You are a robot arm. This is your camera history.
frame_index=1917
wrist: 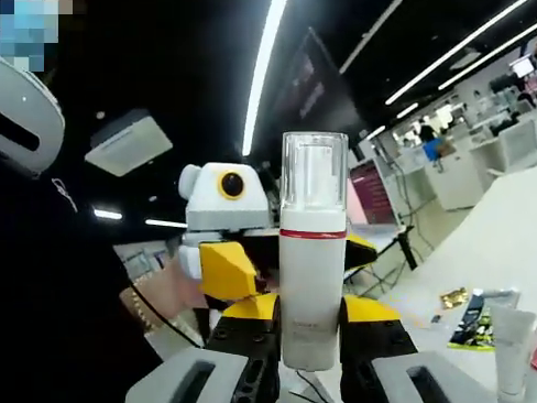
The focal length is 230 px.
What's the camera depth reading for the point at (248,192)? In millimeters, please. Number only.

217

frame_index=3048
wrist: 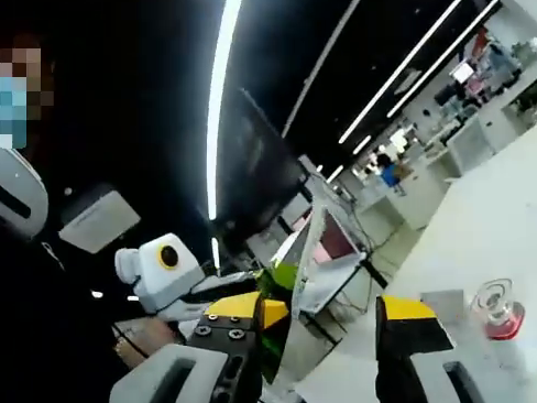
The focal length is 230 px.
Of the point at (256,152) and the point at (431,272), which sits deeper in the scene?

point at (256,152)

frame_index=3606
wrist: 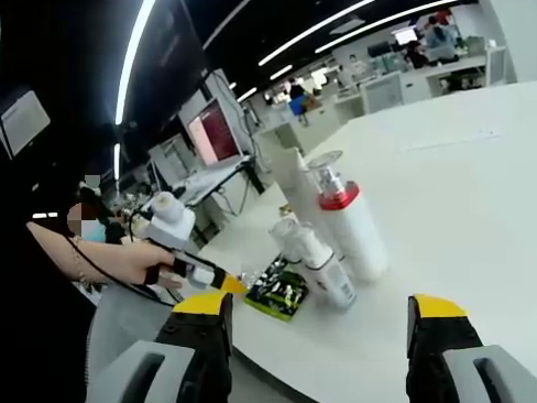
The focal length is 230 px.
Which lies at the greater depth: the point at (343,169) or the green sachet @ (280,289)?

point at (343,169)

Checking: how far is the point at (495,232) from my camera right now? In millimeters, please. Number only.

183

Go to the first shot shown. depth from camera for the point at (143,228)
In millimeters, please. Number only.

5455

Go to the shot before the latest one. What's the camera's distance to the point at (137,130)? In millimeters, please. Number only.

2161

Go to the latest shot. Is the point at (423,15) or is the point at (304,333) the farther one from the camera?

point at (423,15)

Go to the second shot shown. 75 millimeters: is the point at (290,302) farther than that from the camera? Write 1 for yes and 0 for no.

1

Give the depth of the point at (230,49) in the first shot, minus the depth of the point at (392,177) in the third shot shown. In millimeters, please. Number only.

1676

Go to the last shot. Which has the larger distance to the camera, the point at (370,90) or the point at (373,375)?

point at (370,90)

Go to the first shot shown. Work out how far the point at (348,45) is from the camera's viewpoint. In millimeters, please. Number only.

2659

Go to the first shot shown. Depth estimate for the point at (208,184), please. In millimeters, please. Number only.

204

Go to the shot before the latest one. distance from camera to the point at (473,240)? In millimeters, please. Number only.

423

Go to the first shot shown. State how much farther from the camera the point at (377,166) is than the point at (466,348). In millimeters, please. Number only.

409

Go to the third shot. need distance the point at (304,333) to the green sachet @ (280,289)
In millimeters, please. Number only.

96

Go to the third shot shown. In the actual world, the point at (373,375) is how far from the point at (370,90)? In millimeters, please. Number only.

1900

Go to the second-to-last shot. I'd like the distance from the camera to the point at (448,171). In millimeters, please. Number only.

1989

